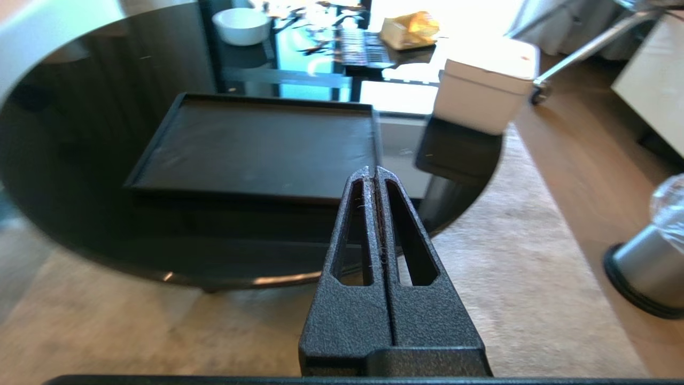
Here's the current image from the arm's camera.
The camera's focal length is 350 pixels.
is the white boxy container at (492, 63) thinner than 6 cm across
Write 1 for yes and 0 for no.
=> 0
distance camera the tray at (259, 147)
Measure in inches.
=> 21.6 in
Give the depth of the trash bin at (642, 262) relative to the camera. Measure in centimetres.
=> 90.8 cm
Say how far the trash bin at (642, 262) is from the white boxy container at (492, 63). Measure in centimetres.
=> 74.9 cm
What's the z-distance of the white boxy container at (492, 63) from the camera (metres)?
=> 0.562 m
